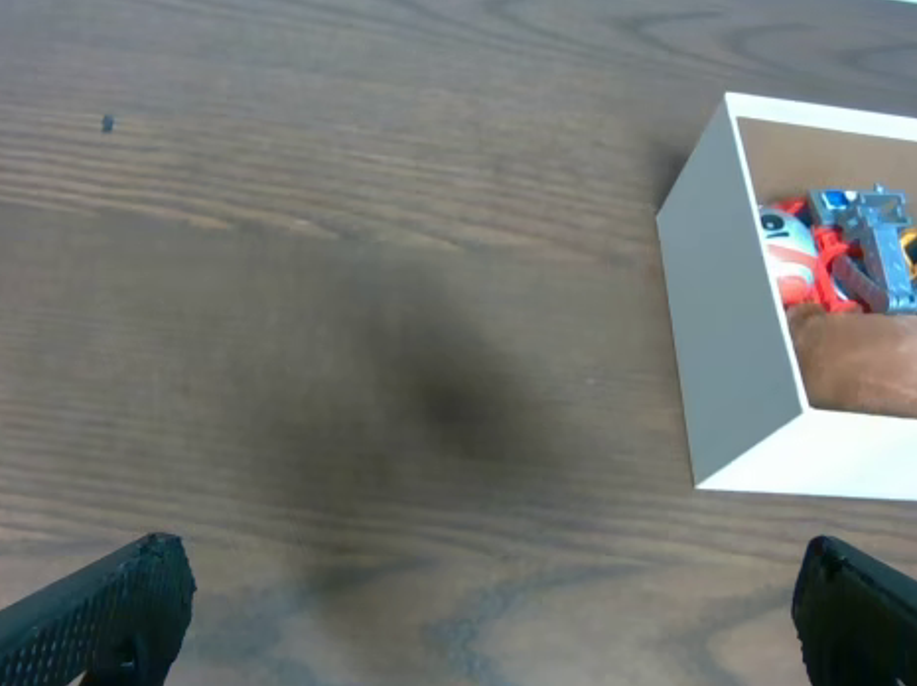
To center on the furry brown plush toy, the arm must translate right.
